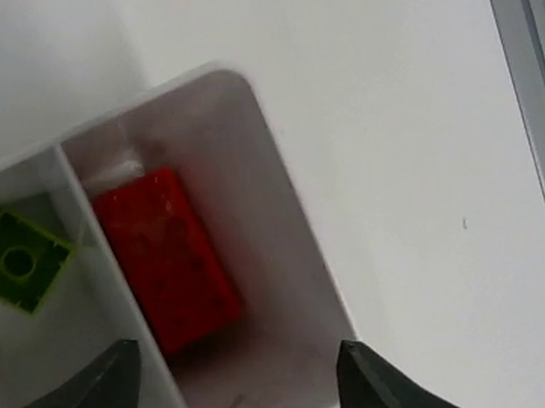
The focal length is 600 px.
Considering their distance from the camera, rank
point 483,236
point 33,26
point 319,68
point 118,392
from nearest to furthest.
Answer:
point 118,392 → point 33,26 → point 319,68 → point 483,236

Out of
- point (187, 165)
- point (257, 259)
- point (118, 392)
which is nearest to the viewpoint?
point (118, 392)

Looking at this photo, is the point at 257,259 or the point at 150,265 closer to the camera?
the point at 257,259

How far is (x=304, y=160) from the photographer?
0.994ft

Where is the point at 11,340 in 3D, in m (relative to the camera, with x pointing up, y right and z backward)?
(-0.057, -0.110, -0.240)

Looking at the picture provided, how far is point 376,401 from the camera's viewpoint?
4.12 inches

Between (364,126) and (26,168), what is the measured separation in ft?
0.641

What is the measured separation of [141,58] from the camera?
275 millimetres

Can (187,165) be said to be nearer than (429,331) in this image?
Yes

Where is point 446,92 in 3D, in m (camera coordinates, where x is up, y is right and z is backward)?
(0.060, 0.095, -0.339)

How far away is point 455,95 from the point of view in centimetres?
34.1

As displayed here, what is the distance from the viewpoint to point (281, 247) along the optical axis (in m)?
0.177

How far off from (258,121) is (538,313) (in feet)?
0.897

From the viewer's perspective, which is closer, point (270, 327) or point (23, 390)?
point (270, 327)

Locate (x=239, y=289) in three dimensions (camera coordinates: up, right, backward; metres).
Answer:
(-0.033, -0.013, -0.229)

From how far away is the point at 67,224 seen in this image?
23.6 centimetres

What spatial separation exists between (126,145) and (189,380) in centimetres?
8.9

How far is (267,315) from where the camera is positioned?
0.686 ft

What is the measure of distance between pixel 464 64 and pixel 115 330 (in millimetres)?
238

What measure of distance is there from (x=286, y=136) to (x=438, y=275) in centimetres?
11.6

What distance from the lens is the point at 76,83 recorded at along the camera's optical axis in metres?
0.263

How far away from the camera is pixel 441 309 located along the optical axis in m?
0.330
